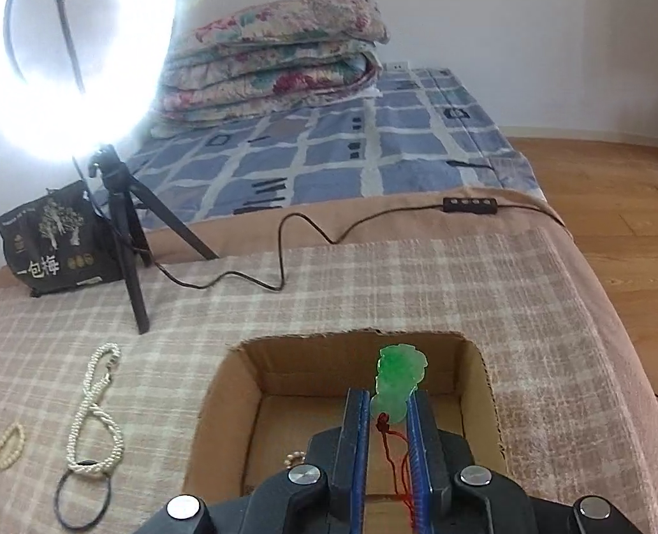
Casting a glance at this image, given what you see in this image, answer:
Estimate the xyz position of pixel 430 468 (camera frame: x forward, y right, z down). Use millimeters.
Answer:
(74, 21, 43)

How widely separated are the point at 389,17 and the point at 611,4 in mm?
923

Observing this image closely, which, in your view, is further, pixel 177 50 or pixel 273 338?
pixel 177 50

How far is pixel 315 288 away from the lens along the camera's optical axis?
40.4 cm

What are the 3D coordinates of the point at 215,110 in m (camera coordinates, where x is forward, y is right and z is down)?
(1.048, -0.340, -0.455)

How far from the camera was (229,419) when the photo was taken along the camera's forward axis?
0.25 meters

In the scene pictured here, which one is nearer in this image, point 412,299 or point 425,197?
point 412,299

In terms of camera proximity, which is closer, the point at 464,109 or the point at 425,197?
the point at 425,197

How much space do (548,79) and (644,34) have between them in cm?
54.2

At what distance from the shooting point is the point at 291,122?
94.6 centimetres

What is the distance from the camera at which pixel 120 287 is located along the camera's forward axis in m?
0.48

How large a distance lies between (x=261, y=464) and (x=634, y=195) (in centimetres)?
138.3

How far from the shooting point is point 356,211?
50.4 centimetres

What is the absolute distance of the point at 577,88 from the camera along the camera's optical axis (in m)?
1.28

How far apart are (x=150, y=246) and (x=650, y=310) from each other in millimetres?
998

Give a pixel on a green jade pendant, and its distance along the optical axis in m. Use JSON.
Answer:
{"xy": [401, 373], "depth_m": 0.122}

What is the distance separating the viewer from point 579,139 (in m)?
1.41

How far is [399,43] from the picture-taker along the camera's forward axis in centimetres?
130.9
